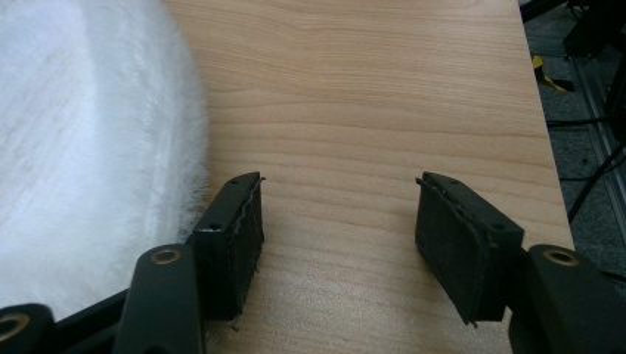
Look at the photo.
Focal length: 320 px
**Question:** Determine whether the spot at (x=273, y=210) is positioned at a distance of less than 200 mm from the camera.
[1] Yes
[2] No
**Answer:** 1

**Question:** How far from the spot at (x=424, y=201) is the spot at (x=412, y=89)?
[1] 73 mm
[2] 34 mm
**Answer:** 1

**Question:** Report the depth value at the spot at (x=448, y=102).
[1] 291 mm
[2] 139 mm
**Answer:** 2

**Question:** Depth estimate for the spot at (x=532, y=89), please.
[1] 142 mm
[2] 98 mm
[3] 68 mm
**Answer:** 1

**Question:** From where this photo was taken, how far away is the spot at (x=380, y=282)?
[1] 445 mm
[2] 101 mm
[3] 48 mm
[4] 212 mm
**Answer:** 2

